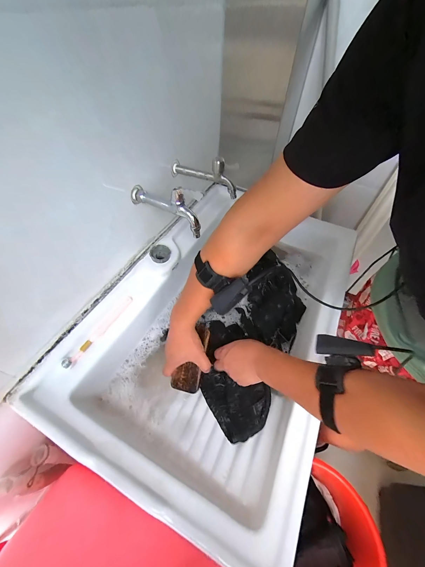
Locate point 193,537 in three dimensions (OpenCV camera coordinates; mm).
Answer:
(-26, 356, 318)

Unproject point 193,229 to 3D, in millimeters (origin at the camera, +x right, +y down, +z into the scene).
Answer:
(-41, -114, 474)

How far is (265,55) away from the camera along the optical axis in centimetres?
84.6

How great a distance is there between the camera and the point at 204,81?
616 mm

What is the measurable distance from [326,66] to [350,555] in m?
1.392

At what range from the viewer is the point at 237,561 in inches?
11.92

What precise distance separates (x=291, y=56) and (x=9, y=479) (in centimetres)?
161.1

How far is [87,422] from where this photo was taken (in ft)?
1.298

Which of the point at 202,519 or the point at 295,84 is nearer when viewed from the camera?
the point at 202,519

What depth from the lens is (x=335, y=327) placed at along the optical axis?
0.512 m

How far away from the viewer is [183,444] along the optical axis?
0.439m

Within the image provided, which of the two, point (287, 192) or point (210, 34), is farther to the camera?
point (210, 34)

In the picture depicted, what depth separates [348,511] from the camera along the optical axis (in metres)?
0.727

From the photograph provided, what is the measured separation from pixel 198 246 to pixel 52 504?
0.617 meters

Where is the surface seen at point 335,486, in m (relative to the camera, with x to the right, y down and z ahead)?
(0.428, 0.709, 0.789)

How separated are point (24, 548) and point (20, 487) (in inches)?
6.51

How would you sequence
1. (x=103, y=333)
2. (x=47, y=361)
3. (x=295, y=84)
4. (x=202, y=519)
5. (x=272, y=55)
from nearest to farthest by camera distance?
(x=202, y=519) → (x=47, y=361) → (x=103, y=333) → (x=295, y=84) → (x=272, y=55)

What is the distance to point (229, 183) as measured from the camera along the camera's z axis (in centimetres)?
54.1

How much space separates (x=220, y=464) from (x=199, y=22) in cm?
86.2

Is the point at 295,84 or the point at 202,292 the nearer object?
the point at 202,292

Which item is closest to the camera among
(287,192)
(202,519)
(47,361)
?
(287,192)

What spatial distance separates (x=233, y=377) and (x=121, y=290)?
317 millimetres

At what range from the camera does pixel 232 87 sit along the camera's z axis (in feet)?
2.633
